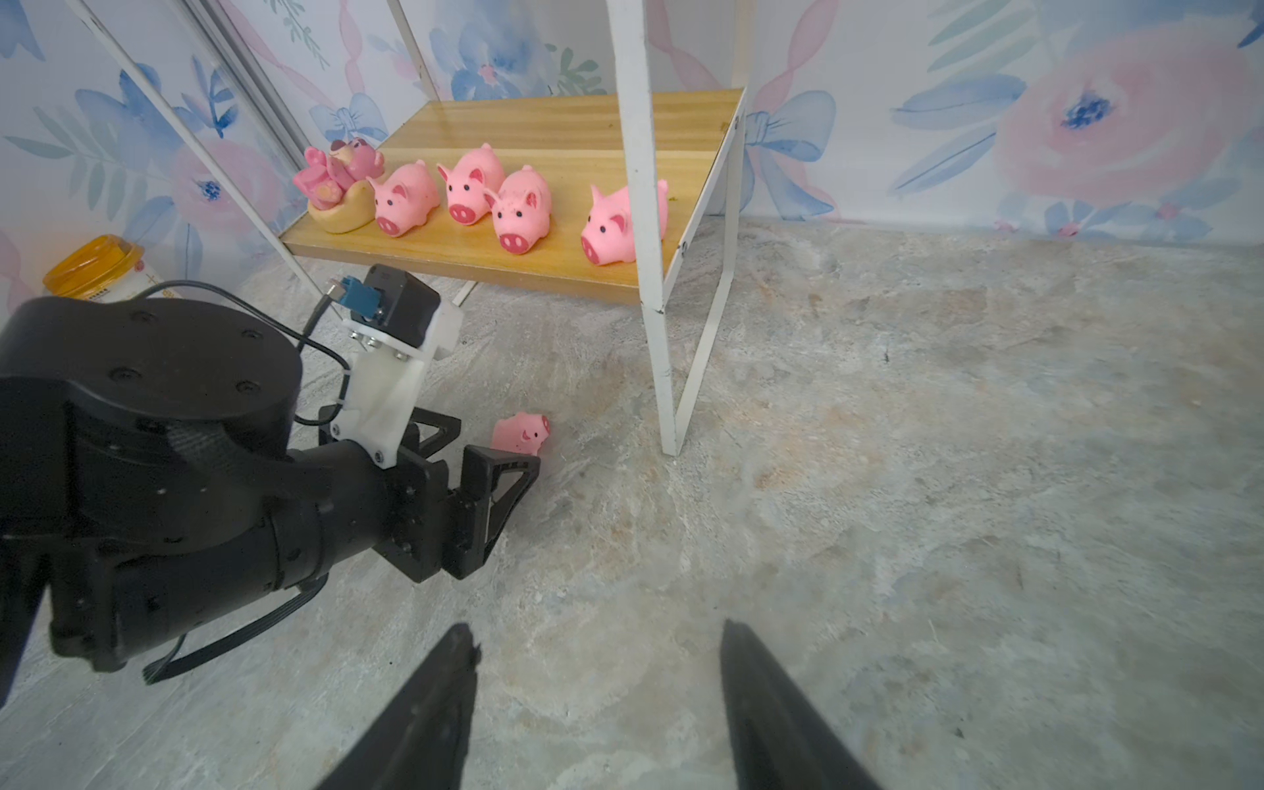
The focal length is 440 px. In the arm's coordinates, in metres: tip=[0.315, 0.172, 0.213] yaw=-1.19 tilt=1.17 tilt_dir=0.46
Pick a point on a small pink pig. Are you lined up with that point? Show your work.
Small pink pig: at (480, 171)
Where the gripper would land if it went straight down: (672, 737)
Gap right in the picture ≈ -0.078 m
Gap up in the picture ≈ 0.242 m
Picture right, in the arm's axes = (cos(yaw), sin(yaw)) = (cos(-1.19), sin(-1.19)) = (0.372, -0.928)
Picture up, in the arm's axes = (-sin(yaw), cos(yaw)) = (0.928, 0.372)
Move = gap right × picture right + gap up × picture up = -0.078 × (0.372, -0.928) + 0.242 × (0.928, 0.372) = (0.196, 0.162) m
Goal = tip + move = (0.315, 0.172) + (0.196, 0.162) = (0.511, 0.334) m
Distance to move = √(0.196² + 0.162²) = 0.254 m
Lined up (within 0.02 m)? 0.254 ≥ 0.02, so no
